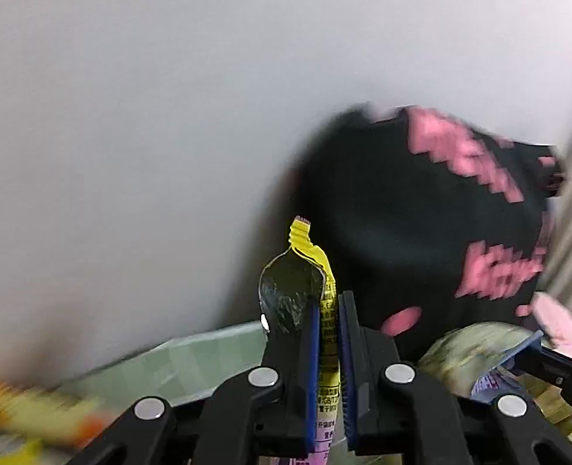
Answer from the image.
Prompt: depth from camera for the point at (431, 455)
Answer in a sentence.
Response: The range from the camera to the point at (431, 455) is 51 mm.

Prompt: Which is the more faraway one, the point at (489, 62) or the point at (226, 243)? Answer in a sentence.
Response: In terms of distance to the camera, between the point at (489, 62) and the point at (226, 243) the larger belongs to the point at (489, 62).

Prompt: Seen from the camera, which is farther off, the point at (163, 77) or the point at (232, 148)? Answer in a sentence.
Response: For the point at (163, 77) versus the point at (232, 148), the deeper object is the point at (232, 148).

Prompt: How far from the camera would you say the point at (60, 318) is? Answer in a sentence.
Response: Along the camera's viewing axis, the point at (60, 318) is 233 mm out.

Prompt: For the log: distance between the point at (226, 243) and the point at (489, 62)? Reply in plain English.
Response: Straight-line distance, the point at (226, 243) to the point at (489, 62): 423 mm.

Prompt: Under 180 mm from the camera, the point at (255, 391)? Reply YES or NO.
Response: YES

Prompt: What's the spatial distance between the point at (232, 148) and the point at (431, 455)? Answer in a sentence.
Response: The real-world distance between the point at (232, 148) and the point at (431, 455) is approximately 232 mm.

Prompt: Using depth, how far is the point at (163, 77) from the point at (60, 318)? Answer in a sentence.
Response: From the point at (163, 77) to the point at (60, 318) it is 189 mm.

